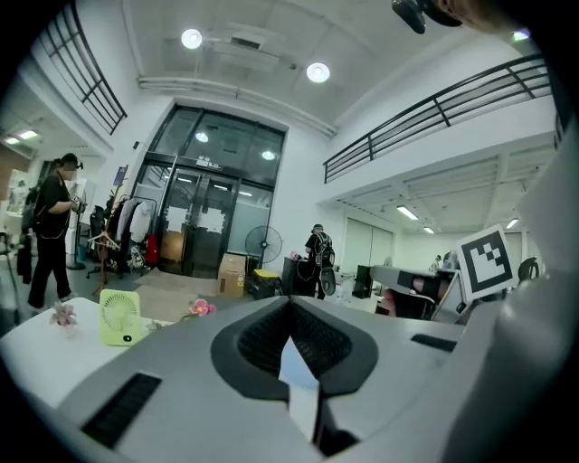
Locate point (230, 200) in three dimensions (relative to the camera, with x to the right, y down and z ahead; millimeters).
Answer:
(-1466, -741, 3278)

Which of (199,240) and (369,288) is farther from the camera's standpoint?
(369,288)

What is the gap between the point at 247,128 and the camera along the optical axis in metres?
3.575

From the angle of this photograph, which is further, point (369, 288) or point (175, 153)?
point (369, 288)

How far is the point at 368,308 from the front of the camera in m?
3.043

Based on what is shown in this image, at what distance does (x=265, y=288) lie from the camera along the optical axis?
2371mm

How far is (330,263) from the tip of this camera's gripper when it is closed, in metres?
2.396

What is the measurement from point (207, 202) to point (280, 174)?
6.637 ft

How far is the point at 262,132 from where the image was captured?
3.762 metres

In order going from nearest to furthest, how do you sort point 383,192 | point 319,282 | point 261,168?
point 319,282
point 383,192
point 261,168

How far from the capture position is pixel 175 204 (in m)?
2.751

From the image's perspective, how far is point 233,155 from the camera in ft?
11.187

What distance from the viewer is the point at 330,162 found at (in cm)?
392.0

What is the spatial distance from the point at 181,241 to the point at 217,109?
3.956 meters

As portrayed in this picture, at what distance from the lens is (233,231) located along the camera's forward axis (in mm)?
3339

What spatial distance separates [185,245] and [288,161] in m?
3.477

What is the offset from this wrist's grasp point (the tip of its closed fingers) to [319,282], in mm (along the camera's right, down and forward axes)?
(538, 871, 2156)

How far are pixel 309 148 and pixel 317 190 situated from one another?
55.45 inches

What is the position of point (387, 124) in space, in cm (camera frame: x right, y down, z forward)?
(208.7, -221.9, 208.4)

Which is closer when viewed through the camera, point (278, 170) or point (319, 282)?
point (319, 282)

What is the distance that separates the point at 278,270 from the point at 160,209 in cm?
328.4

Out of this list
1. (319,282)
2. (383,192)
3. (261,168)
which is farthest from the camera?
(261,168)

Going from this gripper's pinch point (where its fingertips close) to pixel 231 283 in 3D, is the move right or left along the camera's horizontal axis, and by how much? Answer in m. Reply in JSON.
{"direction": "left", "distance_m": 1.074}

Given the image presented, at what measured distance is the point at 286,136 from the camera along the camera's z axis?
12.494 feet

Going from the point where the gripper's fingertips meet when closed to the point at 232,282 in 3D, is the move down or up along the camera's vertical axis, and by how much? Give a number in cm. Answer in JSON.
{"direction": "down", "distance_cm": 94.0}

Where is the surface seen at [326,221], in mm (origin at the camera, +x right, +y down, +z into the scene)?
(1149, -259, 4086)

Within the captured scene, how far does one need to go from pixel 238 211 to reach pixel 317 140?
11.344 ft
